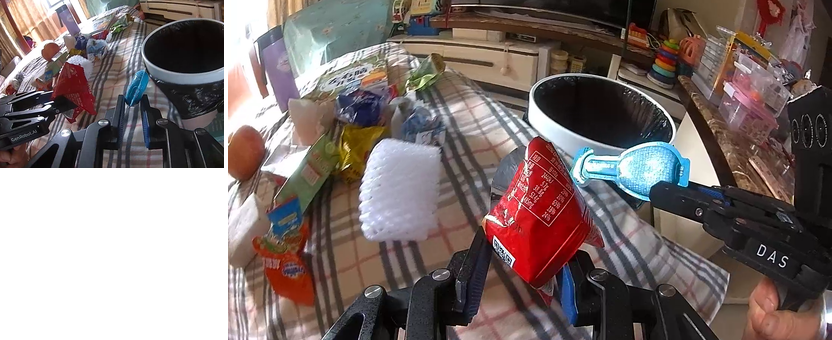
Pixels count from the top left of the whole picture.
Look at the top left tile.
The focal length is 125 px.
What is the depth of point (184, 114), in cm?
18.0
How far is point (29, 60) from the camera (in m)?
1.369
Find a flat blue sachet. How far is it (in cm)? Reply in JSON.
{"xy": [135, 87], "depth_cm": 11.5}
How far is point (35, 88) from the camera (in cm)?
35.2
